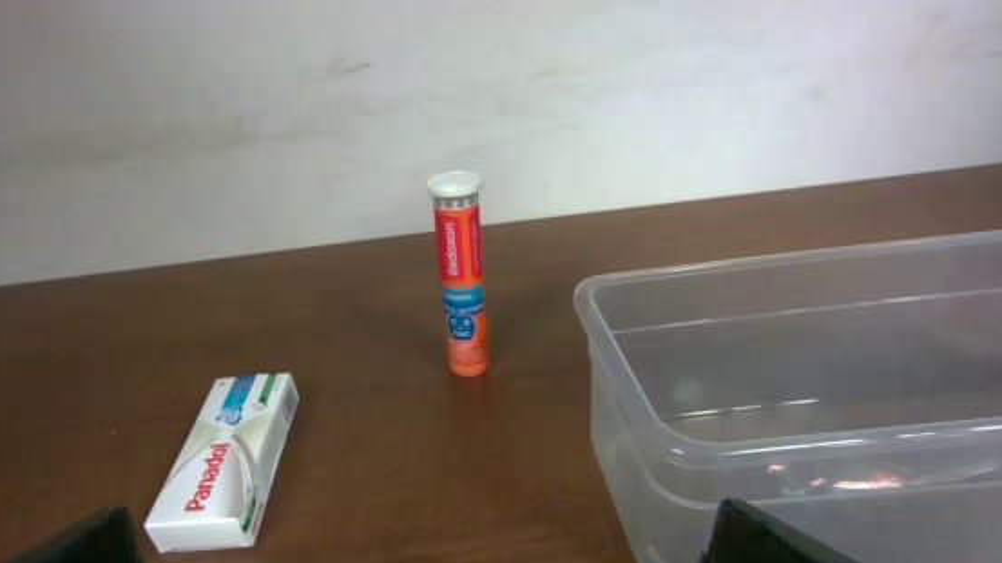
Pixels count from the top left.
Does the white Panadol box surpass 1 in in width? Answer: Yes
When you look at this picture and think about how far things are from the camera, which would you say is nearer, the container at pixel (799, 370) or the white Panadol box? Answer: The white Panadol box
